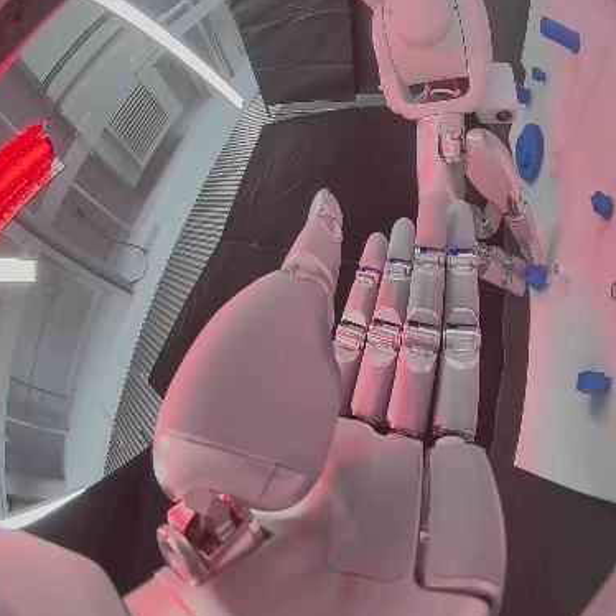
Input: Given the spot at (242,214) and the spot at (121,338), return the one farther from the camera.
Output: spot at (121,338)
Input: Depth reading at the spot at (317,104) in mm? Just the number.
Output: 1122
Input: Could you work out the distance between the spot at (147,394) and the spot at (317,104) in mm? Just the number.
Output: 1765
